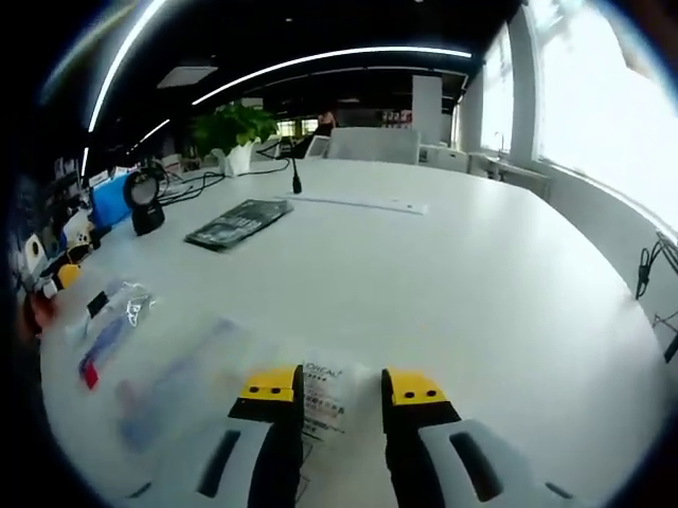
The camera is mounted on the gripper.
Find the distance between the point at 394,386 and the point at 396,182. Measure in cm. Reply in plain English.
It comes to 52.9 cm.
Estimate the distance between the camera and the point at 394,386. Measure in cm. Reply in plain English.
About 8.2 cm.
What is the depth value of the point at 164,325? Measure in cm. Reply in plain English.
The point at 164,325 sits about 14.0 cm away.
How far away does the point at 348,130 sit from the point where this was shot? Measure in cm. Reply in plain English.
I'd say 99.5 cm.
Distance from camera to the point at 396,182: does it exceed 100 cm? (yes/no)
no
Depth of the point at 340,287 from the viewer? Measure in cm. Reply in plain English.
Its depth is about 19.4 cm.
What's the range from the camera to the point at 517,123? Measure in cm. Reply in plain English.
The depth is 146.1 cm.
How distant is the point at 517,123 from the point at 164,325? Measure in cm. Reply in plain English.
Around 265.8 cm, point to point.
